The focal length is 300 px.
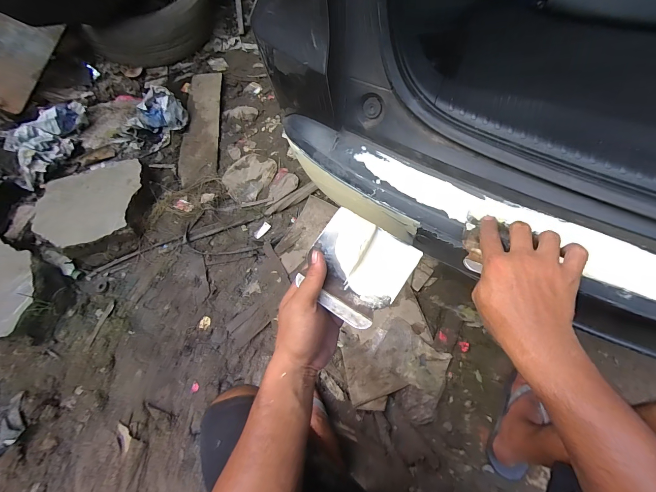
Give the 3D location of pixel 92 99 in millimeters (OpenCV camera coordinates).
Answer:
(-1095, -682, 1397)

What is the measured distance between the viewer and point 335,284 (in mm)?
346

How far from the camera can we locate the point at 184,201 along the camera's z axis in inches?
46.08

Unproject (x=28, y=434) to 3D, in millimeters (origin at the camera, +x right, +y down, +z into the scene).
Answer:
(-814, 512, 816)

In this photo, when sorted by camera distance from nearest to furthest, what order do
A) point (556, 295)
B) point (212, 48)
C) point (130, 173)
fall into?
point (556, 295), point (130, 173), point (212, 48)

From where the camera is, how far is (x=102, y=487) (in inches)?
30.27

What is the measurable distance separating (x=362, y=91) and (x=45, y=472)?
1.200 metres

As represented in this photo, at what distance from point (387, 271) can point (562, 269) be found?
178mm

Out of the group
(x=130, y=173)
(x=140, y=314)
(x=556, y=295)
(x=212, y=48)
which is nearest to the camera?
(x=556, y=295)

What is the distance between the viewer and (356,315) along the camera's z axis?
0.329m

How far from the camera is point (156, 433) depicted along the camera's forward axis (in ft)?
2.688

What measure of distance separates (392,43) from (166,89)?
139.7 centimetres

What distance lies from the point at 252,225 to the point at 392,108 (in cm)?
80.5

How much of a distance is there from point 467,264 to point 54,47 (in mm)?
1889

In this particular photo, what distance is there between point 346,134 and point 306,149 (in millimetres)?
74

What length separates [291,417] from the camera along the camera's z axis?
326 mm

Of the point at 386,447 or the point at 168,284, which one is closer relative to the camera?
the point at 386,447

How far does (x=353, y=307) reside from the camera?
0.333 meters

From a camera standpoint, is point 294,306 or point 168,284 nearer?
point 294,306

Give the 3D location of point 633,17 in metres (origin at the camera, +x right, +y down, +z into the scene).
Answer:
(0.528, -0.395, 0.519)

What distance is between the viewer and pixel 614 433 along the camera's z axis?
0.257m

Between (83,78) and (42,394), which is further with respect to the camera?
(83,78)

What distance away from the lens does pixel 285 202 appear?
115.9 cm
